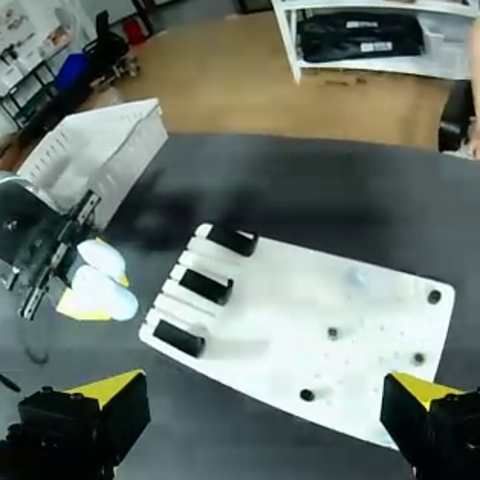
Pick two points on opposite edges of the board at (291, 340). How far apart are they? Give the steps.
Actual size ≈ 15.8 cm
Opposite edges: (269, 404), (323, 252)
Apparent size = sqrt((323 - 269)^2 + (404 - 252)^2) = 161 px
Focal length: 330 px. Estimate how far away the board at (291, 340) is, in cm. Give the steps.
Distance from the camera = focal length * actual size / apparent size = 330 * 15.8 / 161 = 32.4 cm
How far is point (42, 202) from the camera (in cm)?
23.9
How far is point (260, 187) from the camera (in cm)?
41.1
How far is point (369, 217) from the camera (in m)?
0.348
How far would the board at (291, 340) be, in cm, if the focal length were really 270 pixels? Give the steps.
Distance from the camera = focal length * actual size / apparent size = 270 * 15.8 / 161 = 26.5 cm
